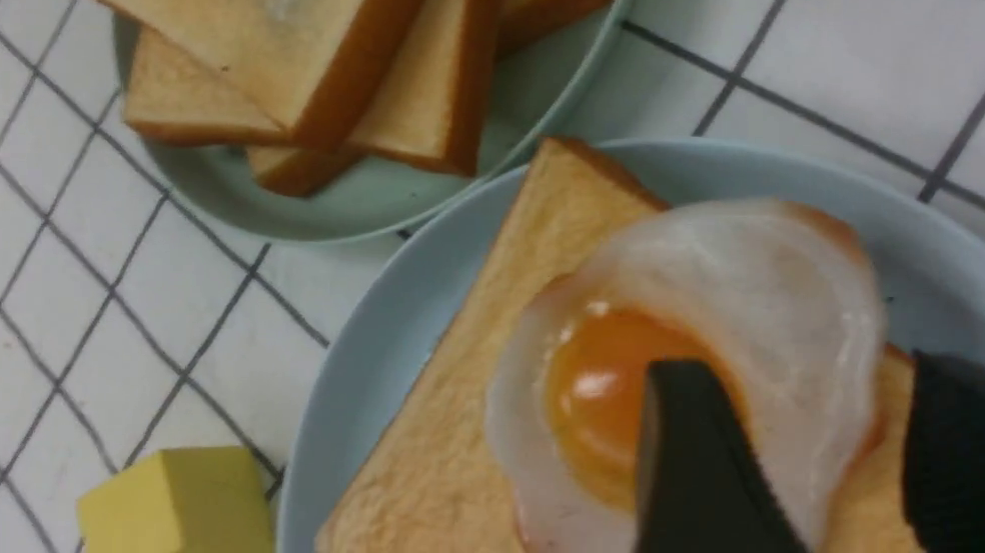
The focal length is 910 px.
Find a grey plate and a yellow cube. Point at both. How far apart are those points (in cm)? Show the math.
Grey plate: at (971, 309), depth ≈ 17.4 cm
Yellow cube: at (179, 504), depth ≈ 23.4 cm
Difference across the image ≈ 17.8 cm
Depth difference = 23.4 − 17.4 = 6.0 cm
Straight-line distance = √(difference across the image² + depth difference²) = √(17.8² + 6.0²) = 18.8 cm
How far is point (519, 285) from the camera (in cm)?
19.9
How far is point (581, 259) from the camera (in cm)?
19.1
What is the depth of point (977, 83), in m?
0.190
